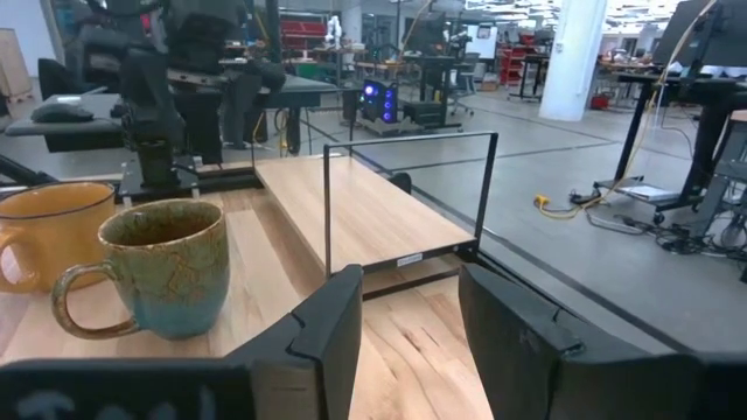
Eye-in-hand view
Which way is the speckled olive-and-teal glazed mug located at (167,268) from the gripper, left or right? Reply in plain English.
The answer is left.
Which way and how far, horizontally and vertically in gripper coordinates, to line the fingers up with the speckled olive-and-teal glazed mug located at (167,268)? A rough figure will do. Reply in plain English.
Move 18 cm to the left and 10 cm down.
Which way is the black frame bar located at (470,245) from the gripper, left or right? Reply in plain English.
The answer is right.
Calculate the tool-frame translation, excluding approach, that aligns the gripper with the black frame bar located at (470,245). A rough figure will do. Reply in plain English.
In gripper coordinates, pointing the fingers straight at the black frame bar located at (470,245) calls for a shift of 11 cm to the right and 16 cm down.
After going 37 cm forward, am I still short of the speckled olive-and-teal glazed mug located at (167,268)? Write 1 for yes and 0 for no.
0
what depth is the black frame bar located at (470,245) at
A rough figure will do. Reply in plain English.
49 cm.
